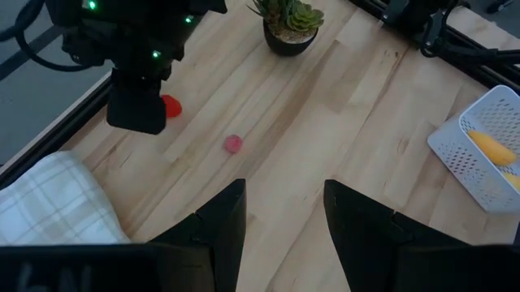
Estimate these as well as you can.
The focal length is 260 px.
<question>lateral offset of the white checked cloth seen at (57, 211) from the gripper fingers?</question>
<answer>Looks like 27.3 cm left.</answer>
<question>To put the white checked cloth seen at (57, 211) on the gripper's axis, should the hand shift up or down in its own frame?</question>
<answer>Go down.</answer>
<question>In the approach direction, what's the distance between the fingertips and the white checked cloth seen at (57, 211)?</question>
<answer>Estimated 18.8 cm.</answer>
